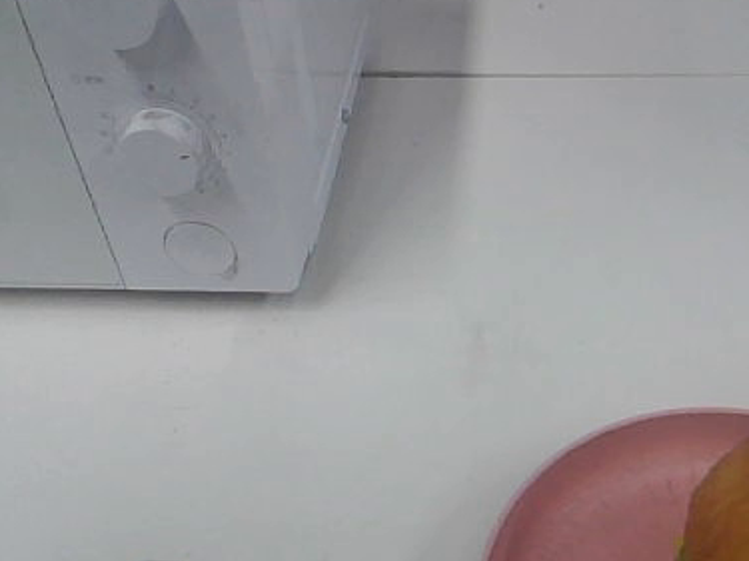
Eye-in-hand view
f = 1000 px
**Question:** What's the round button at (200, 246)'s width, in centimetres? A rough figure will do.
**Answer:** I'd put it at 3 cm.

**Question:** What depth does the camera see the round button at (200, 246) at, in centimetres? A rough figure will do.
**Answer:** Roughly 50 cm from the viewpoint.

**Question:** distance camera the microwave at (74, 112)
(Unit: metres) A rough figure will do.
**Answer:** Looks like 0.45 m.

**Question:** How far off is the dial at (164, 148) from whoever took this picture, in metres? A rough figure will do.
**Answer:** 0.44 m.

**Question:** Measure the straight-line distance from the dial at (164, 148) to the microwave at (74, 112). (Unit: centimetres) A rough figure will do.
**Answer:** About 5 cm.

